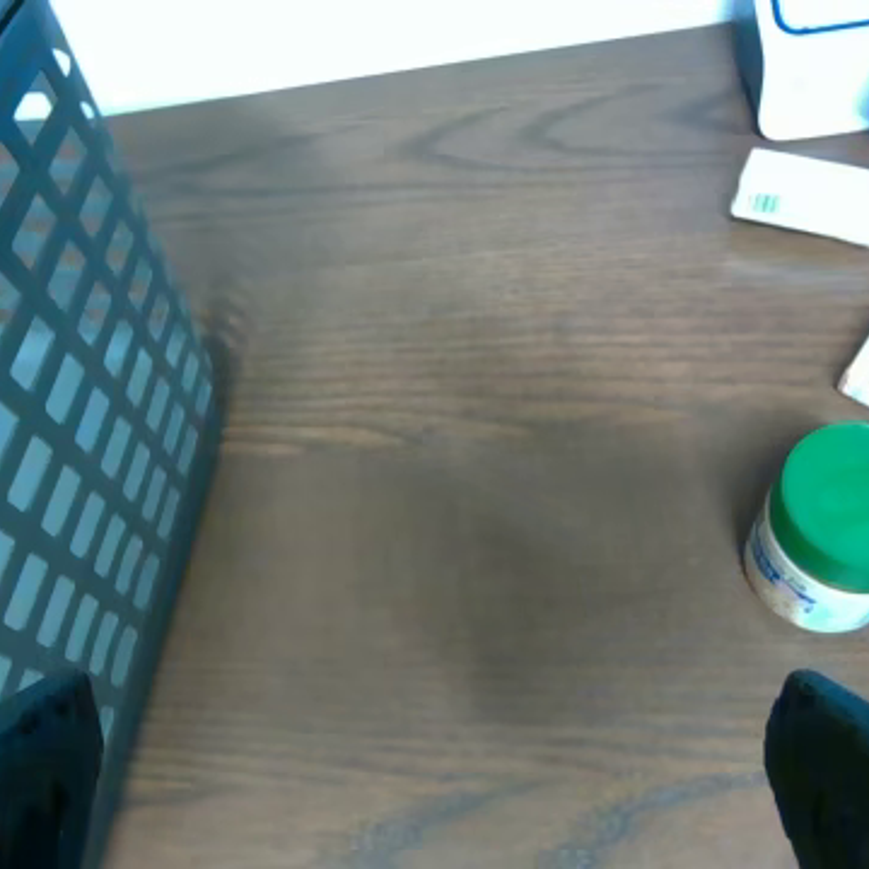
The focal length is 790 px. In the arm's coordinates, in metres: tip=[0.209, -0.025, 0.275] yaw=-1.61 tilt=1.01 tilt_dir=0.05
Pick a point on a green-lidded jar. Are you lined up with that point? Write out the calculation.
Green-lidded jar: at (853, 529)
Going straight down, the gripper lands at: (520, 857)
Offset right in the image ~ 0.136 m
Offset up in the image ~ 0.104 m
Image right, in the arm's axes = (cos(yaw), sin(yaw)) = (cos(-1.61), sin(-1.61)) = (-0.039, -0.999)
Image up, in the arm's axes = (-sin(yaw), cos(yaw)) = (0.999, -0.039)
Move = offset right * image right + offset up * image up = 0.136 * (-0.039, -0.999) + 0.104 * (0.999, -0.039) = (0.099, -0.140) m
New position = tip + move = (0.209, -0.025) + (0.099, -0.140) = (0.308, -0.165) m
Distance to move = sqrt(0.099**2 + (-0.140)**2) = 0.171 m
Lined up (within 0.02 m)? 0.171 >= 0.02, so no
